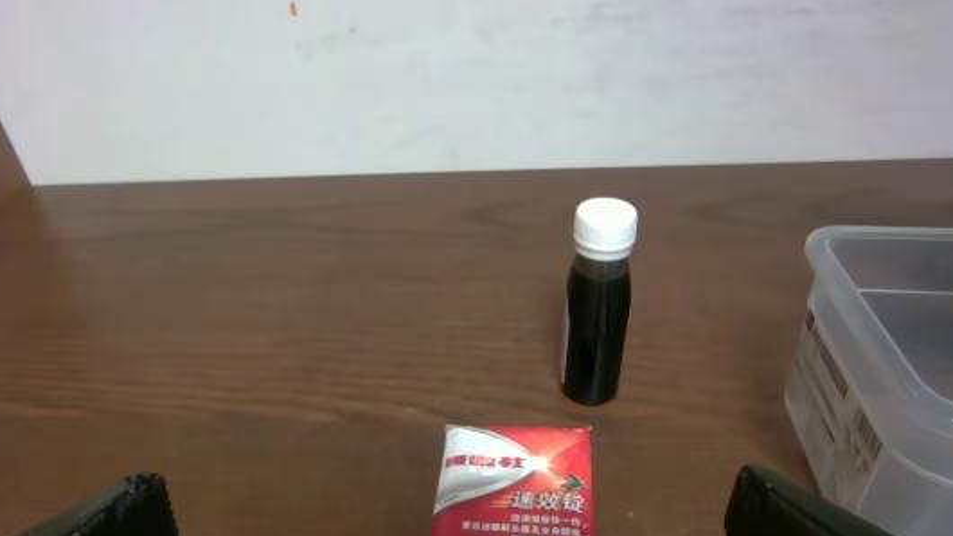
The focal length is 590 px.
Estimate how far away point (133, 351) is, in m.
0.395
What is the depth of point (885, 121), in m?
0.533
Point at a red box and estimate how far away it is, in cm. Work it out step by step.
Location: (513, 518)
Edges: (434, 519), (594, 519)
Size in pixels = 594 - 434 = 160 px
Physical size ≈ 5.6 cm
Depth = focal length * physical size / size in pixels = 590 * 5.6 / 160 = 20.6 cm
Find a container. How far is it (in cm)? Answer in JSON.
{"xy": [917, 391], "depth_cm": 20.3}
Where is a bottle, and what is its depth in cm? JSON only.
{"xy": [601, 304], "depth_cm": 29.5}
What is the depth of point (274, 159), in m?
0.603
